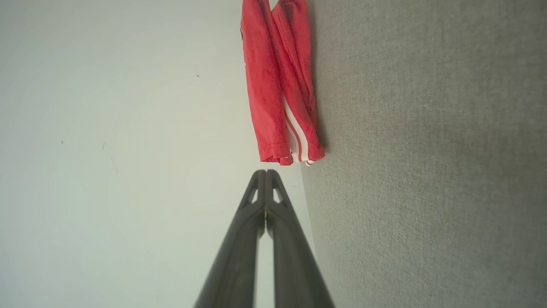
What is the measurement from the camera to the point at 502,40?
89 millimetres

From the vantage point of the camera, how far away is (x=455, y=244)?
12.0cm

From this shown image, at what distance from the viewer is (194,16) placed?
0.459 metres
